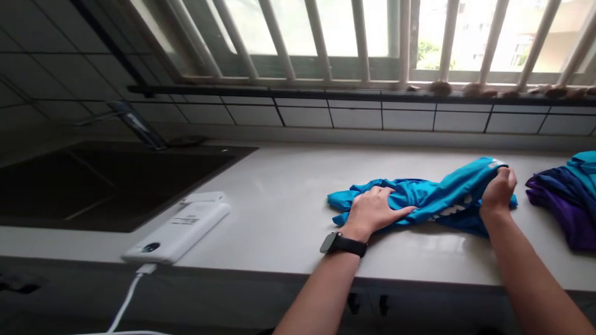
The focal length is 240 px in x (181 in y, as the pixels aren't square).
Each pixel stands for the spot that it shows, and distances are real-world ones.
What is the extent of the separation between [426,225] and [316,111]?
20.96 inches

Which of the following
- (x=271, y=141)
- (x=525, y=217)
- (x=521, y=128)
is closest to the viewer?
(x=525, y=217)

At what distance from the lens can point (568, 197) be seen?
0.261 m

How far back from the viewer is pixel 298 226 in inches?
17.79

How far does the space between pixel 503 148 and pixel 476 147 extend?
90mm

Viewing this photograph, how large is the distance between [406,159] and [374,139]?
5.86 inches

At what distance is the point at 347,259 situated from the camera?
0.303 metres

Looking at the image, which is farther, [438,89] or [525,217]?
[438,89]

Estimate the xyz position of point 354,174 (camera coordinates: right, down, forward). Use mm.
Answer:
(128, 19, 593)

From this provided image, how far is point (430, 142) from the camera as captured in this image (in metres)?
0.664

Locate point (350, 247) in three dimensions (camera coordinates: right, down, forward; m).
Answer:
(0.063, 0.144, 0.317)

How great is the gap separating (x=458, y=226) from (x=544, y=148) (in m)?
0.554

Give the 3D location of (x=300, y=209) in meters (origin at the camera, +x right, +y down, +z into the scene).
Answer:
(0.001, 0.108, 0.491)

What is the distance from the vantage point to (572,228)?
0.757 feet

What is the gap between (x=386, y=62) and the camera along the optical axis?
585 millimetres

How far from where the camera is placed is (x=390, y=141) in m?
0.715

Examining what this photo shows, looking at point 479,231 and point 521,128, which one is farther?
point 521,128

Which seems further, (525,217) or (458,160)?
(458,160)

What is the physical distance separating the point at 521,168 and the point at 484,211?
34.2 cm

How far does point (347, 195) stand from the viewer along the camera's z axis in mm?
469

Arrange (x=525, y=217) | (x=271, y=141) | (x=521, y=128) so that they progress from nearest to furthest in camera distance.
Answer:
(x=525, y=217)
(x=521, y=128)
(x=271, y=141)

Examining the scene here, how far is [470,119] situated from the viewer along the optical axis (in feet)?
1.804

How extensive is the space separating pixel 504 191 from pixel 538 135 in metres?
0.466
